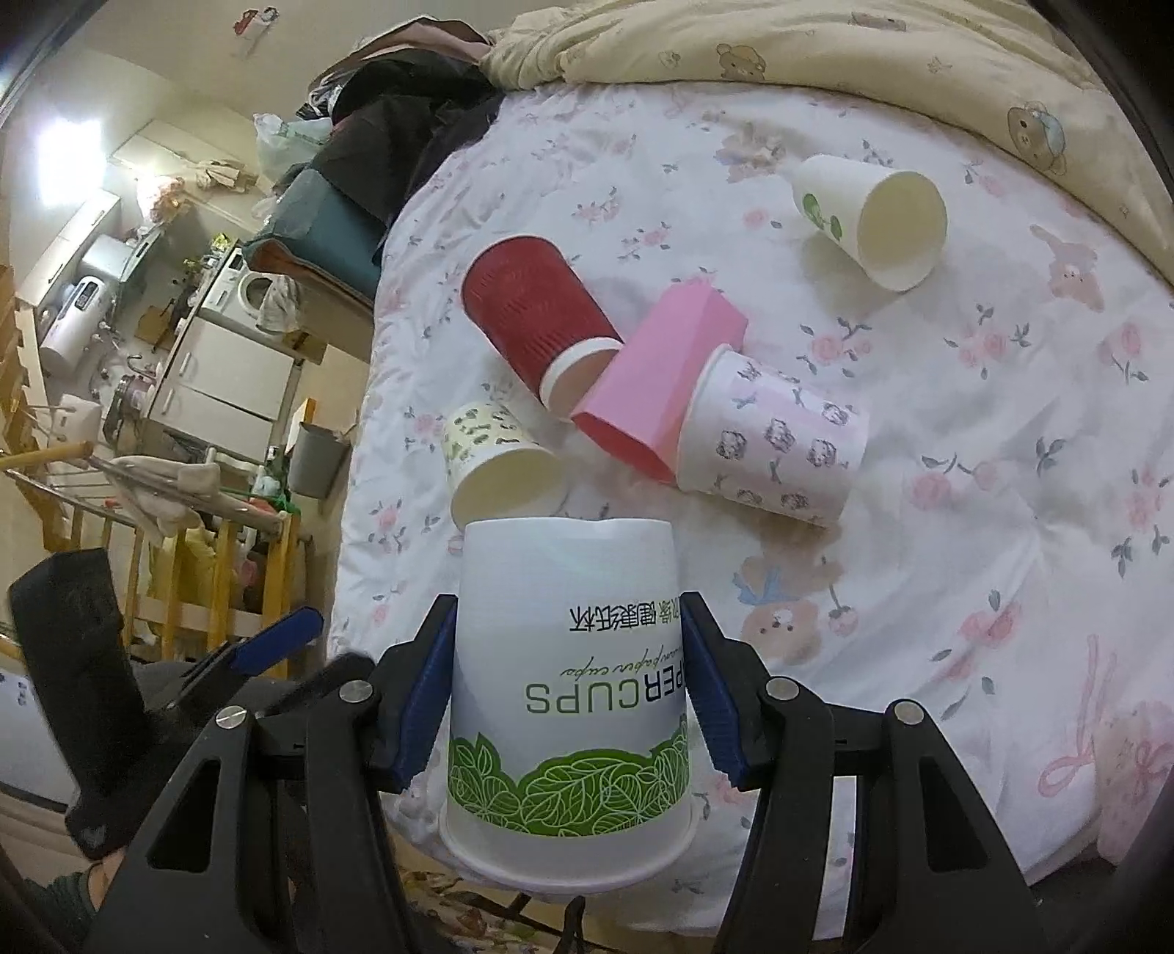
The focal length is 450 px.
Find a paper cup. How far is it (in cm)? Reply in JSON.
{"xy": [569, 750], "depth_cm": 7.8}
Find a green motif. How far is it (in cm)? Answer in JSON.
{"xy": [596, 789], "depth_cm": 7.7}
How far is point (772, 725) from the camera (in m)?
0.068
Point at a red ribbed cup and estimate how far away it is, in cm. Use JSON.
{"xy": [523, 296], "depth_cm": 26.6}
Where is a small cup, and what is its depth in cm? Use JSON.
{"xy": [499, 475], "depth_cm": 24.7}
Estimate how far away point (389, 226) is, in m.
0.570
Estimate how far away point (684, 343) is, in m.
0.204
